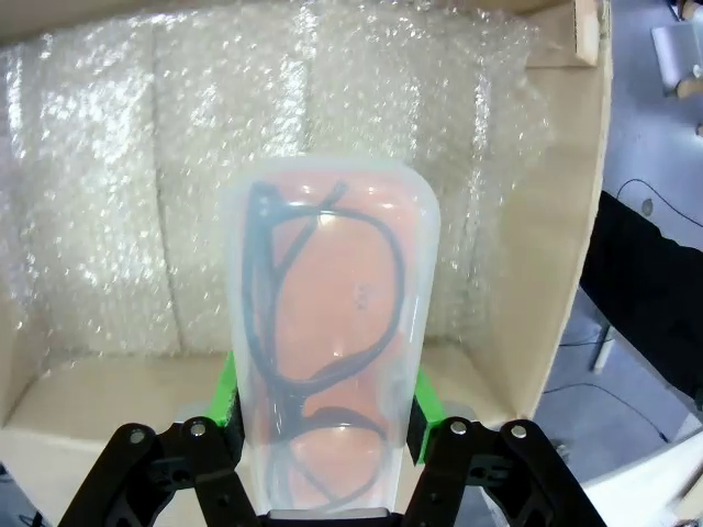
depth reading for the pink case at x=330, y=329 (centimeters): 11.2
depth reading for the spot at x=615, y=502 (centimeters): 61.0
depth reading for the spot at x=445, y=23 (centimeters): 21.0
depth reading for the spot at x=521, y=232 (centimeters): 22.6
